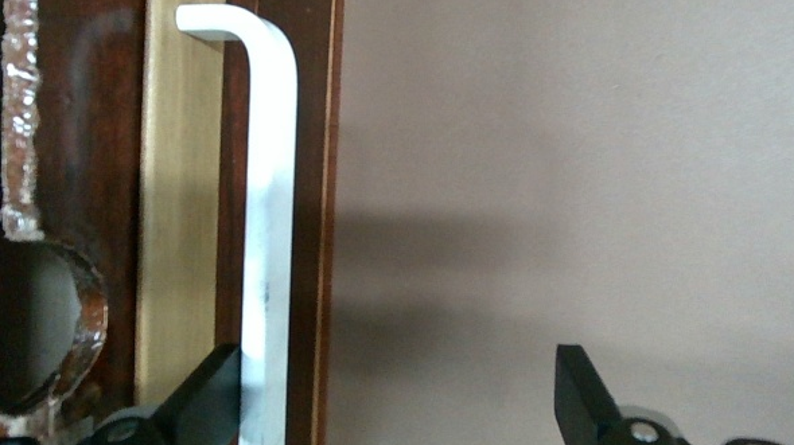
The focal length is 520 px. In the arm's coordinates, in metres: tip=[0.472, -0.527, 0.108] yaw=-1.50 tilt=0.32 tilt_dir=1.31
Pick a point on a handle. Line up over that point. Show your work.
Handle: pixel (269, 222)
Where the gripper would land: (482, 294)
Error right in the picture ≈ -0.018 m
Error up in the picture ≈ 0.050 m
Picture right, in the arm's axes = (cos(yaw), sin(yaw)) = (cos(-1.50), sin(-1.50)) = (0.071, -0.997)
Picture up, in the arm's axes = (-sin(yaw), cos(yaw)) = (0.997, 0.071)
Move = error right * picture right + error up * picture up = -0.018 * (0.071, -0.997) + 0.050 * (0.997, 0.071) = (0.049, 0.021) m
Goal = tip + move = (0.472, -0.527) + (0.049, 0.021) = (0.521, -0.506) m
Distance to move = sqrt(0.049^2 + 0.021^2) = 0.053 m
Lined up before moving (within 0.02 m)? 0.053 >= 0.02, so no
